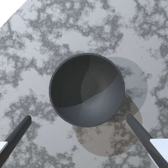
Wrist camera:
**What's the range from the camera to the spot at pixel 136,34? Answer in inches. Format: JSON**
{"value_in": 11.0}

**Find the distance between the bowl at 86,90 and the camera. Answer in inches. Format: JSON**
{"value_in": 11.4}

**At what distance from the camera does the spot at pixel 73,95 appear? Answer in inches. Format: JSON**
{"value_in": 11.4}

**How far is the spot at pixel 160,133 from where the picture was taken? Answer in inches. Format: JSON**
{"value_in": 12.6}

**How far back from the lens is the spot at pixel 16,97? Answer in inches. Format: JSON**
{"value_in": 11.4}

